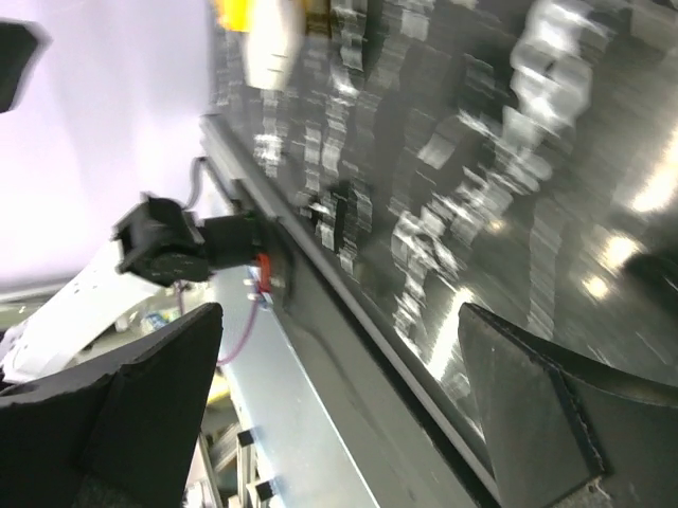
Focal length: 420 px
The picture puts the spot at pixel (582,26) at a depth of 0.146 metres.
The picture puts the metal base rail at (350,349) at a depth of 0.350 metres.
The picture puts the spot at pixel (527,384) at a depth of 0.092 metres.
